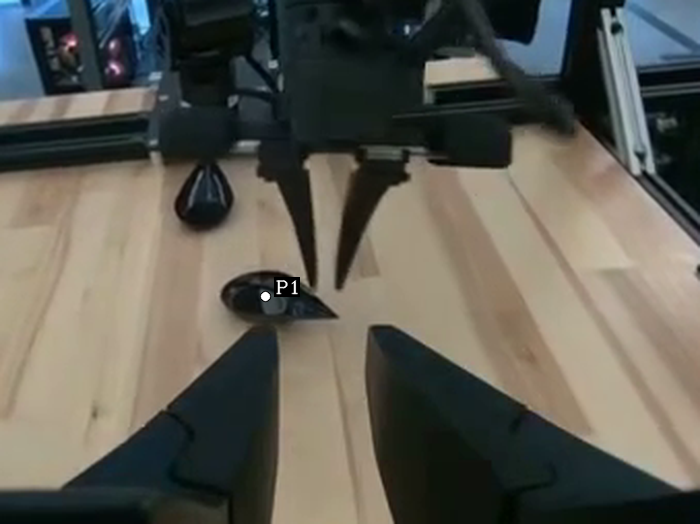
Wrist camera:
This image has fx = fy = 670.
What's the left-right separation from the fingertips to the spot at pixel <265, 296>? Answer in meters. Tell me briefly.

0.011 meters to the left.

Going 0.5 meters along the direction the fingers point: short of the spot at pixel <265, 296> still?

No.

